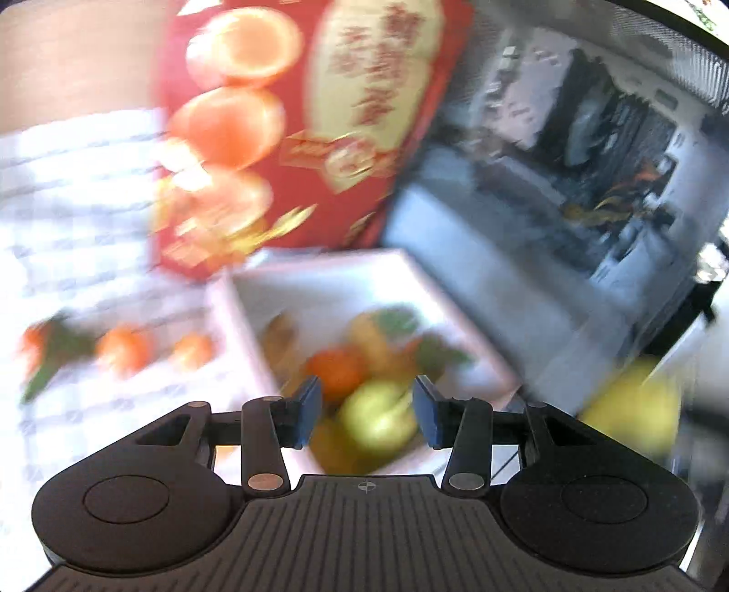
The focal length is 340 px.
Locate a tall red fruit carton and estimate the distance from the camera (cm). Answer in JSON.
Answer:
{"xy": [290, 128], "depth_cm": 25.0}

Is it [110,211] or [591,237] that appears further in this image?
[591,237]

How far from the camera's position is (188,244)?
29.6cm

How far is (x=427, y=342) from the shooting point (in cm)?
30.3

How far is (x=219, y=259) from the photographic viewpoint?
0.310 metres

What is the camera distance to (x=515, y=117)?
0.884 ft

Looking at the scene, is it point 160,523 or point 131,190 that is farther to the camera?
point 131,190

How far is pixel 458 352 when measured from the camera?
306 mm

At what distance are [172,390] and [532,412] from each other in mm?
253

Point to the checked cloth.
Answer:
(69,219)

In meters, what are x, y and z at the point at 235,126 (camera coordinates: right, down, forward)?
(-0.103, -0.139, 0.233)

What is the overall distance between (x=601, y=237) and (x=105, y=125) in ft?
1.851

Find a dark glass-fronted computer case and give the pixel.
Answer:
(547,191)

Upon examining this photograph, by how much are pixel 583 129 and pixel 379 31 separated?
21.2 cm

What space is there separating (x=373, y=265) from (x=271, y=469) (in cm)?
30.5

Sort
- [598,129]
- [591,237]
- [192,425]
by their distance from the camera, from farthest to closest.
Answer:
[591,237] > [598,129] > [192,425]

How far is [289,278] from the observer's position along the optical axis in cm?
30.2

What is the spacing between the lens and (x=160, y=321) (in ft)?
0.903

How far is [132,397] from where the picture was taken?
214 millimetres

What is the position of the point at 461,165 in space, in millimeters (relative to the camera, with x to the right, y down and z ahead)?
(131, -184, 424)

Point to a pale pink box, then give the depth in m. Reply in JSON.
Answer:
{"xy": [237, 315], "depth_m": 0.231}

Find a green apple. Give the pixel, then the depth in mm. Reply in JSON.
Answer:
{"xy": [377, 417], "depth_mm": 213}
